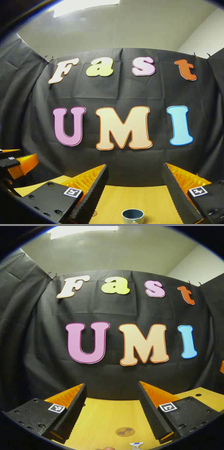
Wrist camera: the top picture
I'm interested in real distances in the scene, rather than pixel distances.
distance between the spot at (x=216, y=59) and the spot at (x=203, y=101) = 70.9 centimetres
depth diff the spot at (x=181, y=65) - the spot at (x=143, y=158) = 17.0 centimetres
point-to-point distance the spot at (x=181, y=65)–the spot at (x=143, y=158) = 96.7 centimetres
